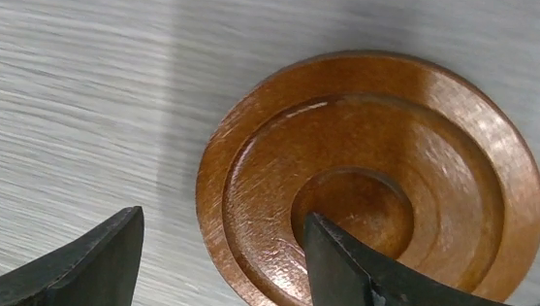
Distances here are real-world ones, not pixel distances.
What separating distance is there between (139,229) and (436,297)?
102 millimetres

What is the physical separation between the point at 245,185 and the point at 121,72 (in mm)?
62

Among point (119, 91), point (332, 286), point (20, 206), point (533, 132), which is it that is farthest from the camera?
point (20, 206)

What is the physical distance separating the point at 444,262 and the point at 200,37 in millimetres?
109

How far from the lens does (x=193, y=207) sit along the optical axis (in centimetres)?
16.7

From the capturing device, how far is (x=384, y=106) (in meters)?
0.128

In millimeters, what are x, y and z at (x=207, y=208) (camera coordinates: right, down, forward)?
(-23, 20, 151)

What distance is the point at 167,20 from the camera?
14.2cm

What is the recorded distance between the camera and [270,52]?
13.9 cm

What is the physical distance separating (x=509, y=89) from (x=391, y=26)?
38mm

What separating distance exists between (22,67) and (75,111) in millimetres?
27

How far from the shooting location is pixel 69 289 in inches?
3.07

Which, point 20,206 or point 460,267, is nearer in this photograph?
point 460,267

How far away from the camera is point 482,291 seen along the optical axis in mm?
139

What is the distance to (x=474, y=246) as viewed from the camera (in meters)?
0.136

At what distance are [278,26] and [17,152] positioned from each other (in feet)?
0.421

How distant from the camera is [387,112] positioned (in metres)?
0.129

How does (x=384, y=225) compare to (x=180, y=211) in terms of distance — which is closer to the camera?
(x=384, y=225)

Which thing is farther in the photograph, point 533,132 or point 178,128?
point 178,128

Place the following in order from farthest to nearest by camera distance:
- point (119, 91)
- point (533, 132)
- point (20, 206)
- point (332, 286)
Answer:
point (20, 206) > point (119, 91) > point (533, 132) > point (332, 286)

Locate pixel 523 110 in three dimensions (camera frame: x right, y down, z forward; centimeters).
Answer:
(7.3, -1.2, 13.0)

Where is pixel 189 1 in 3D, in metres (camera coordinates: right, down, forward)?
(-0.027, -0.050, 0.138)

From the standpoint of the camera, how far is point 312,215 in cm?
13.9
